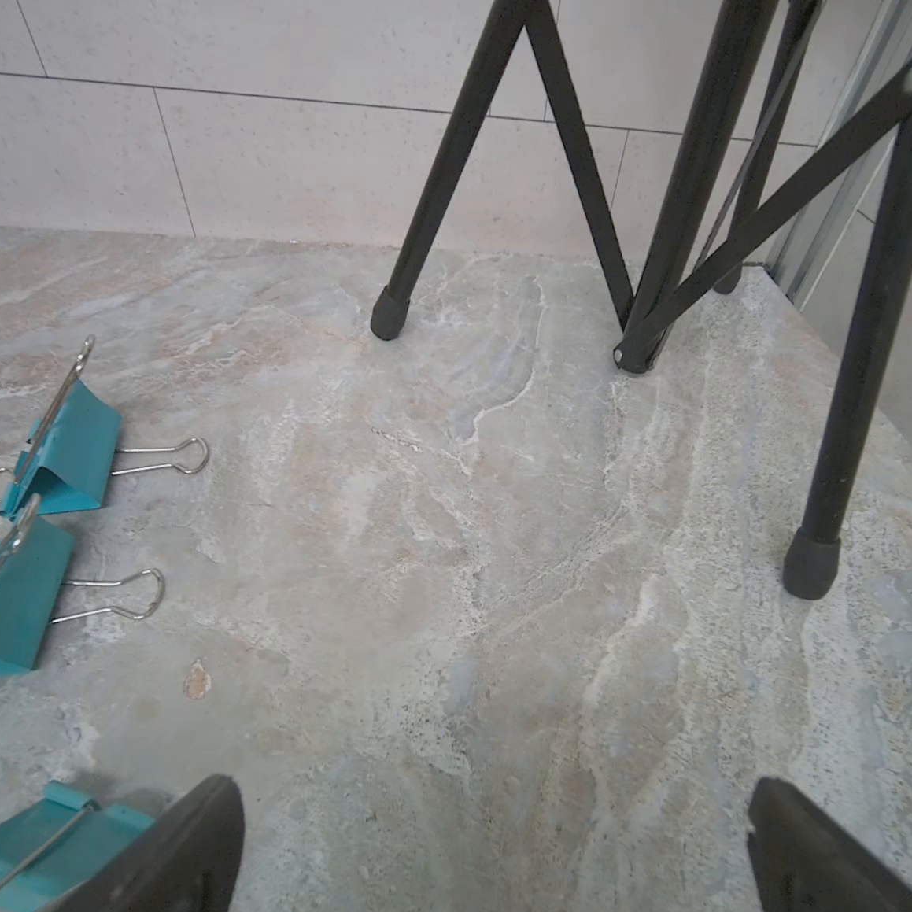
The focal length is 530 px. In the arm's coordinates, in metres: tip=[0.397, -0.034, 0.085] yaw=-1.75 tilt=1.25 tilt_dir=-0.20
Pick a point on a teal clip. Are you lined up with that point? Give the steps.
Teal clip: at (63, 837)
Spot straight below the gripper: (477, 894)
Offset right in the image ≈ -0.105 m
Offset up in the image ≈ 0.005 m
Image right, in the arm's axes = (cos(yaw), sin(yaw)) = (cos(-1.75), sin(-1.75)) = (-0.178, -0.984)
Image up, in the arm's axes = (-sin(yaw), cos(yaw)) = (0.984, -0.178)
Move = offset right · image right + offset up · image up = -0.105 · (-0.178, -0.984) + 0.005 · (0.984, -0.178) = (0.024, 0.102) m
New position = tip + move = (0.397, -0.034) + (0.024, 0.102) = (0.421, 0.068) m
Length of the move = √(0.024² + 0.102²) = 0.105 m
Lined up (within 0.02 m)? 0.105 ≥ 0.02, so no
